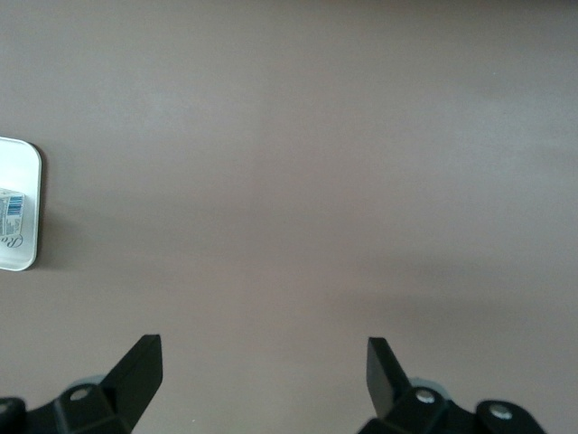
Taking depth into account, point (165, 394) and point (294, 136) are 20.3in apart.
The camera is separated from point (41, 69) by 21.8in.
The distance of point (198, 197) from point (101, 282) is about 9.1in.
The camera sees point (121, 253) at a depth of 23.4in.
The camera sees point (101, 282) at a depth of 23.8in.
